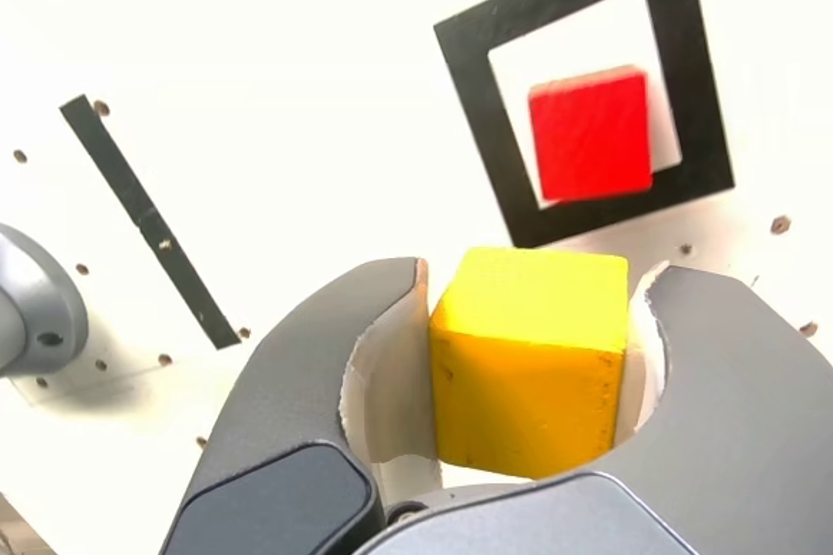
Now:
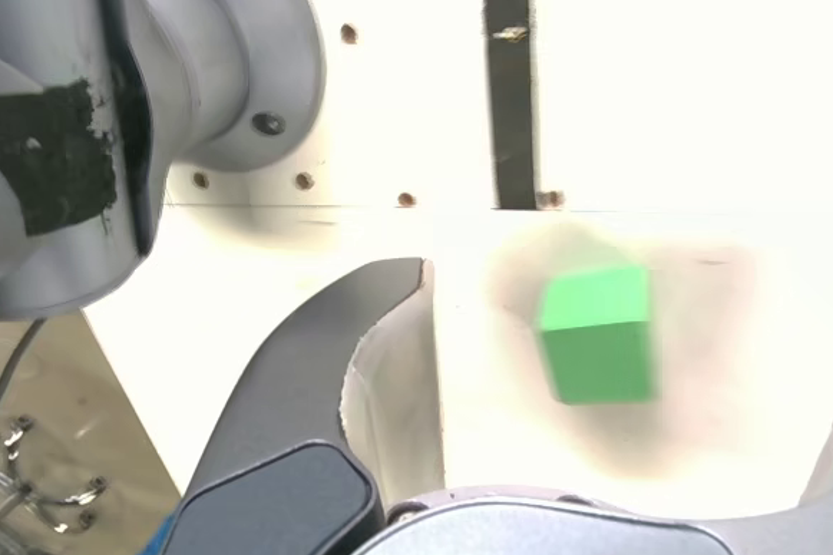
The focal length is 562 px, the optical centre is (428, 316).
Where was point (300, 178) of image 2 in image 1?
[98, 364]
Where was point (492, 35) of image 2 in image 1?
[156, 248]
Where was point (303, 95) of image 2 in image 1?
[64, 314]
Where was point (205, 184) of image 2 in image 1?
[46, 384]
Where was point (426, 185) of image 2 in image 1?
[170, 346]
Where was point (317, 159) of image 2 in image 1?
[101, 349]
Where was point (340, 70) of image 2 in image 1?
[88, 292]
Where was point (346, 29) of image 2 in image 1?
[79, 267]
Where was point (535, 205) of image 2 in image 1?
[239, 340]
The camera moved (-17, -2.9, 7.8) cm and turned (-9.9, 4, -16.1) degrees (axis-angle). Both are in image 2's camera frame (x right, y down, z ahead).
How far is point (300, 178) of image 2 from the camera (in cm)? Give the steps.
Same point in image 1: (98, 364)
Lens distortion: small
Corrected for the turn = (98, 364) rotated by (9.9, -4, 16.1) degrees = (51, 163)
Shift in x = 51 - 300 = -249 px
Pixels from centre = 51 - 428 = -377 px
Depth = (focal length × move right - pixels from centre × move ahead) / shift = (562 × (-17) - (-377) × 7.8) / (-249) = (-9554 - (-2940.6)) / (-249) = -6613.4 / (-249) = 26.6 cm
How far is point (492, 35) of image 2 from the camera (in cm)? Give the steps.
Same point in image 1: (156, 248)
Lens distortion: small
Corrected for the turn = (156, 248) rotated by (9.9, -4, 16.1) degrees = (138, 56)
Shift in x = 138 - 492 = -354 px
Pixels from centre = 138 - 428 = -290 px
Depth = (focal length × move right - pixels from centre × move ahead) / shift = (562 × (-17) - (-290) × 7.8) / (-354) = (-9554 - (-2262)) / (-354) = -7292 / (-354) = 20.6 cm
